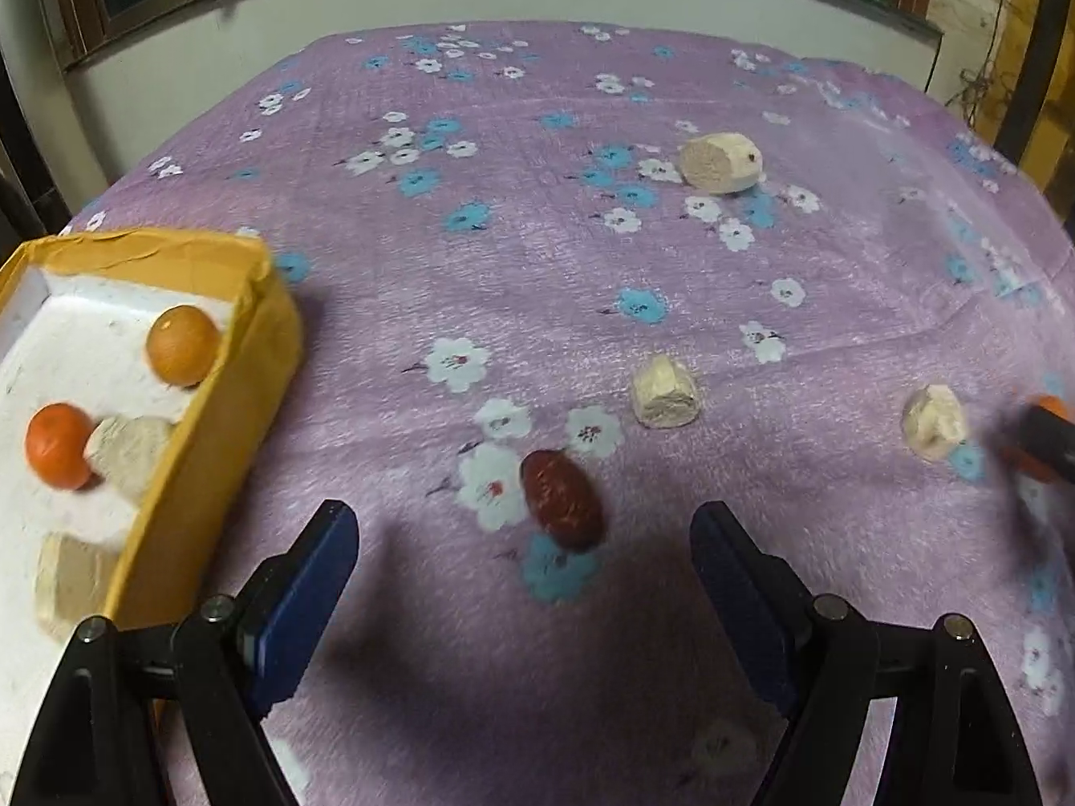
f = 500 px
Judging by eye, the dark round fruit at column 562, row 497 is 12.4 cm from the camera.
The dark round fruit at column 562, row 497 is approximately 1.7 cm in width.
The longest measurement of the dark round fruit at column 562, row 497 is around 3.0 cm.
